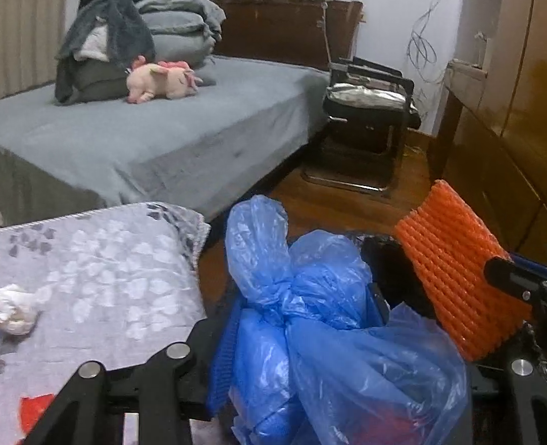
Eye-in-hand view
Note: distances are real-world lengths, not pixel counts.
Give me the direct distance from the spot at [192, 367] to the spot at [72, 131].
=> 98.5 cm
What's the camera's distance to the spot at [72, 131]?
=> 78.7 cm
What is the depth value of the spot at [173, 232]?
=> 39.2 cm
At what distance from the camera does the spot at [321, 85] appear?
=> 173.7 cm
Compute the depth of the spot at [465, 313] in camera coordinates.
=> 17.4 cm
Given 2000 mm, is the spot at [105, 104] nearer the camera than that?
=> yes
